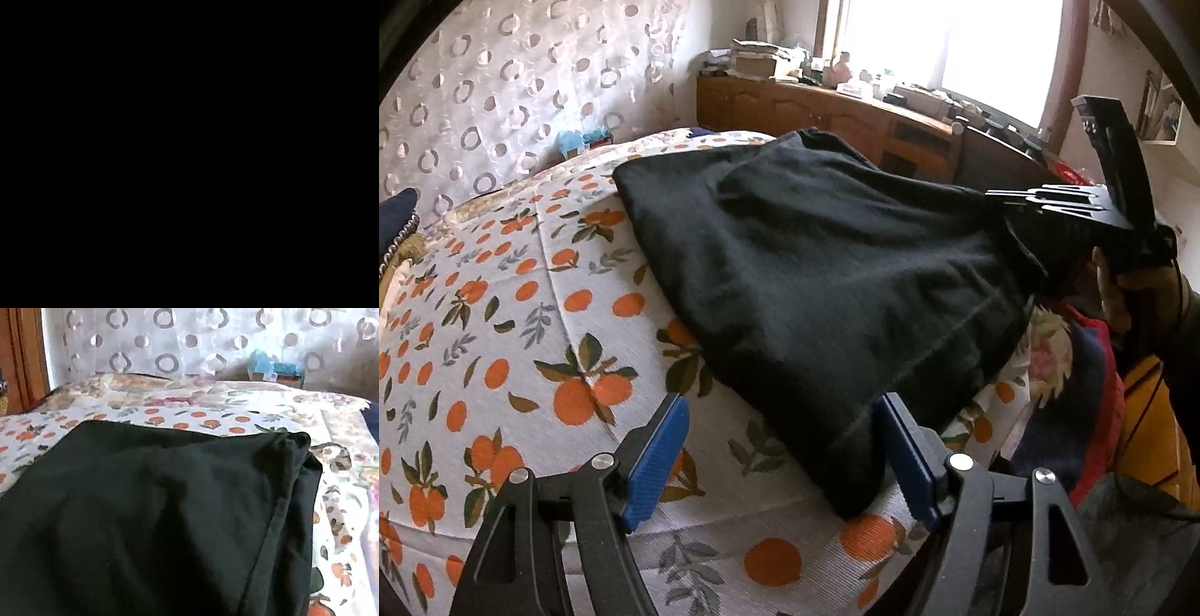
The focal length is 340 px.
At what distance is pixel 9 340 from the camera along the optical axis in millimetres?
1268

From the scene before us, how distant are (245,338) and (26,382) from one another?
1.271m

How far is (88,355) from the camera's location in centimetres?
225.3

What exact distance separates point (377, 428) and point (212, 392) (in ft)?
2.273

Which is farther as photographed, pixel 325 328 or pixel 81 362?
pixel 81 362

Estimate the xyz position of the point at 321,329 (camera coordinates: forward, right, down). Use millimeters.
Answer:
(1907, 736, -845)

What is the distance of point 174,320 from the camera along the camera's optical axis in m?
2.063

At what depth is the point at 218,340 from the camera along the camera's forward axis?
208.5cm

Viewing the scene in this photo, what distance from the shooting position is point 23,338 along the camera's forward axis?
134.7 centimetres

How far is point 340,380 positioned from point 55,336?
1886 mm

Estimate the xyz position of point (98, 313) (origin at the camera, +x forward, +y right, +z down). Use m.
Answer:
(2.104, -0.610, -1.008)

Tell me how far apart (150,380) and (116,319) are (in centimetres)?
79.6

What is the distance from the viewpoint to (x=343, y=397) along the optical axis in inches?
57.60

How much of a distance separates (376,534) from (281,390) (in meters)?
0.966

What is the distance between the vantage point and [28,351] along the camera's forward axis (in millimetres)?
1395

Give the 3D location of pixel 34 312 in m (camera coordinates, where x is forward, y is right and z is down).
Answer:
(2.026, -1.036, -1.065)

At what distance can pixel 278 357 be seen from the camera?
2060 mm

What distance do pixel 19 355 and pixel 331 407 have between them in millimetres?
1330

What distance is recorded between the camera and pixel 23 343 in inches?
53.47
